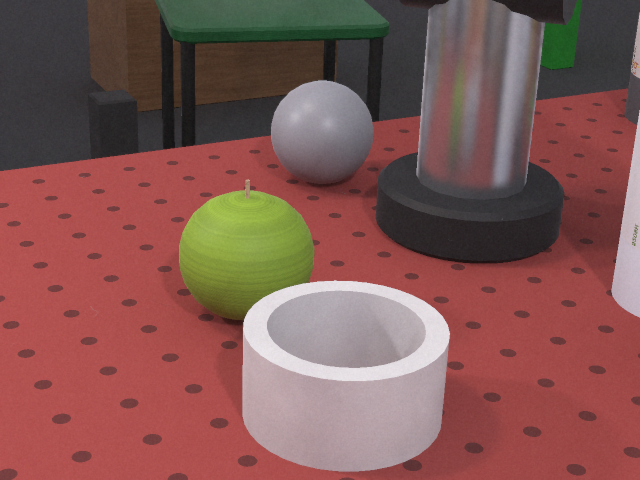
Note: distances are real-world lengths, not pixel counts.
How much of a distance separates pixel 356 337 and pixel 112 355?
5.14 inches

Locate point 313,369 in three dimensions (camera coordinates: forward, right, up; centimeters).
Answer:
(51.5, -0.3, -5.8)

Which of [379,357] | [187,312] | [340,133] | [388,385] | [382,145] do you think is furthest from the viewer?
[382,145]

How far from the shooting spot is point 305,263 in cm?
63.3

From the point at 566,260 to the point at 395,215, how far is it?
113mm

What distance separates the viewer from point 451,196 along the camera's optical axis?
74.2 centimetres

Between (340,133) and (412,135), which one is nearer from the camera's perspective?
(340,133)

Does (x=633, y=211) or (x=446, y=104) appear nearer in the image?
(x=633, y=211)

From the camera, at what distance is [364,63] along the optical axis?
3.712m

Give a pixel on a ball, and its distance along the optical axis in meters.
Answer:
[322,132], 0.802 meters

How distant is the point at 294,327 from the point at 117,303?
0.436 feet

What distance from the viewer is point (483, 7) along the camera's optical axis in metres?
0.689

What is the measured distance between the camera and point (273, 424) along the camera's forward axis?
0.532 m

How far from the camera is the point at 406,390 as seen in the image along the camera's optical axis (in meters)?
0.519

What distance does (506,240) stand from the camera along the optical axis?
72.5cm

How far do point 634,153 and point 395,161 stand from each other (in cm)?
18.6

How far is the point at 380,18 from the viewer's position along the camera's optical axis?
2.340 m

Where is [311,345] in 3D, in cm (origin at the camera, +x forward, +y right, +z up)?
(59.6, -0.4, -5.4)
